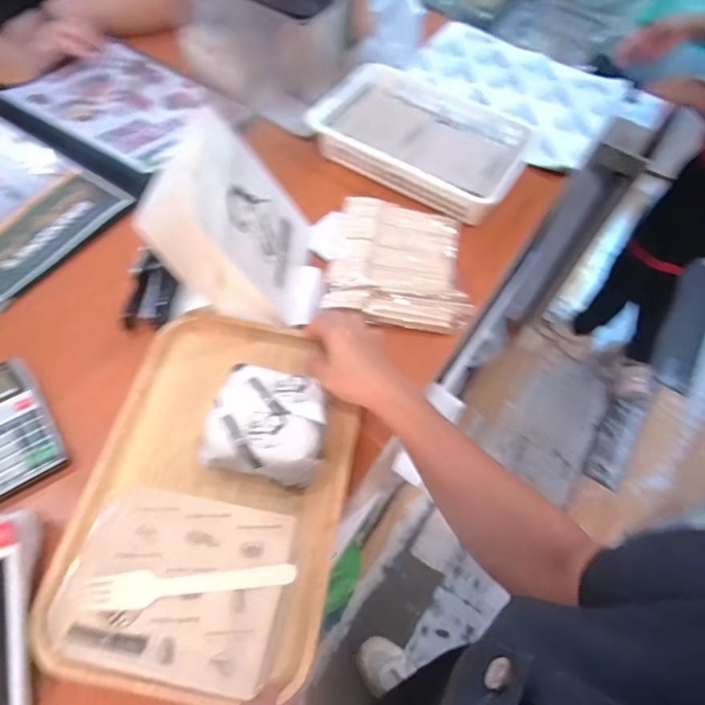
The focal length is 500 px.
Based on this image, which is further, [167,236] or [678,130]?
[678,130]

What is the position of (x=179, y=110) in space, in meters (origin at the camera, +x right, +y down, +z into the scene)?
(-0.260, -0.364, 0.750)

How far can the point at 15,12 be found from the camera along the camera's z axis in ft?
2.717

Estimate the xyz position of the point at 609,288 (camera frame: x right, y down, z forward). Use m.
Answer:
(0.667, -0.167, 1.291)

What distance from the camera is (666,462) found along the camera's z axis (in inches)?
56.33

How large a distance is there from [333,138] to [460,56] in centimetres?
38.2

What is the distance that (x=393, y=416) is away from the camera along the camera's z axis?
0.440m

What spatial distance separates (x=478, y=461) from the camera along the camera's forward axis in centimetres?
41.9

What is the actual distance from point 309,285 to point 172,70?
508 millimetres

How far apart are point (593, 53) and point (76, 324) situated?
1.067 metres

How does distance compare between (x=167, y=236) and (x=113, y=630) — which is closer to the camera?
(x=113, y=630)

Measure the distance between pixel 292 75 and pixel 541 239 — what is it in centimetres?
65.0

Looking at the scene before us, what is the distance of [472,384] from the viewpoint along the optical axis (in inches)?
58.11

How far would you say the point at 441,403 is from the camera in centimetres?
97.8

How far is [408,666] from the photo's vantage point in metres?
1.064

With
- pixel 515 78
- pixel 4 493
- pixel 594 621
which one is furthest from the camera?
pixel 515 78

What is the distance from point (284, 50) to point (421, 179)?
0.902 feet

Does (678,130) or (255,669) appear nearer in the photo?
(255,669)

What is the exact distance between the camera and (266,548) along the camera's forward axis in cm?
39.4

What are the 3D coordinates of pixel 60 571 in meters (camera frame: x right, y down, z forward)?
(-0.246, 0.185, 0.419)

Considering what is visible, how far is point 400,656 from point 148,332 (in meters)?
0.920

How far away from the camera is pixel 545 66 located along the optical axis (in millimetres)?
893

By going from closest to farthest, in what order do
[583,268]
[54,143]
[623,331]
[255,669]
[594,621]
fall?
[594,621]
[255,669]
[54,143]
[623,331]
[583,268]
